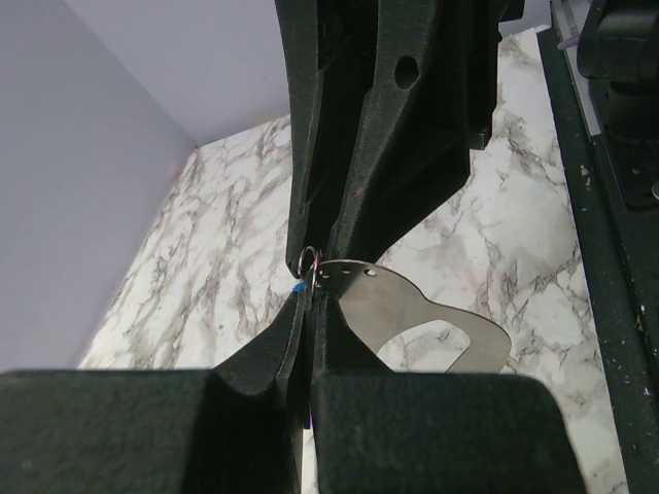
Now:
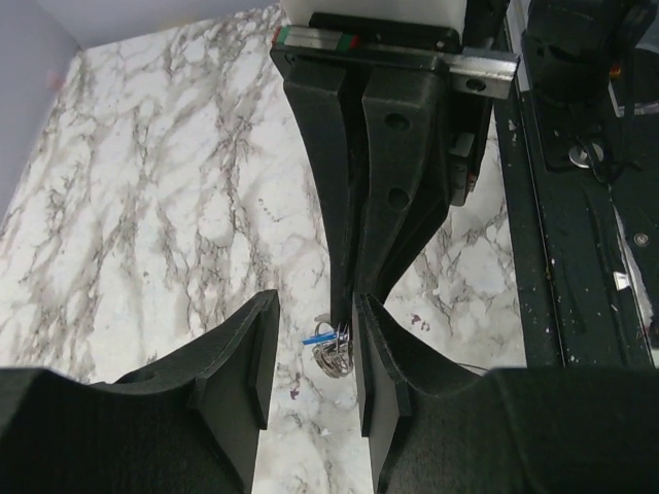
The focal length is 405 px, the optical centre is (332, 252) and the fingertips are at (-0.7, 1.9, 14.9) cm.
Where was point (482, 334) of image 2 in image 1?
[556, 392]
